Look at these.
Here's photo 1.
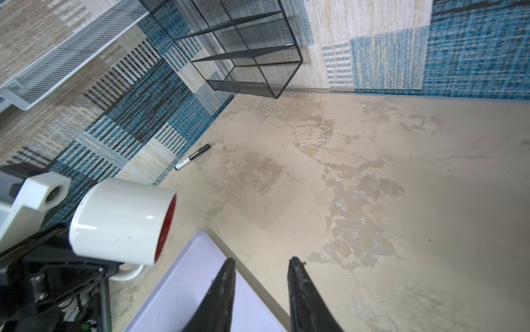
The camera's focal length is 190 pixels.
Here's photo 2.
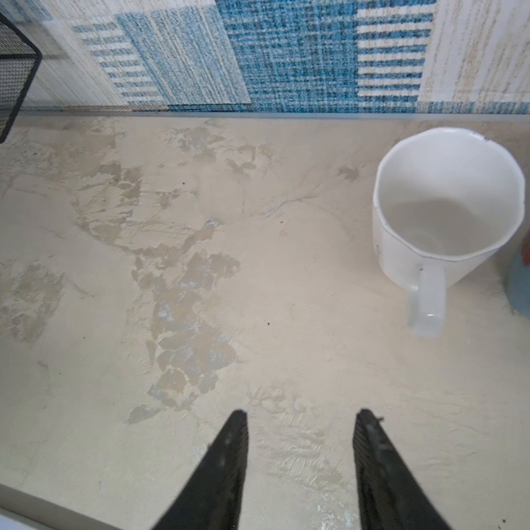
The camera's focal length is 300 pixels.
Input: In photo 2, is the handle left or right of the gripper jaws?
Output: Right.
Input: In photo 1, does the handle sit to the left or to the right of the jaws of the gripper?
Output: Left.
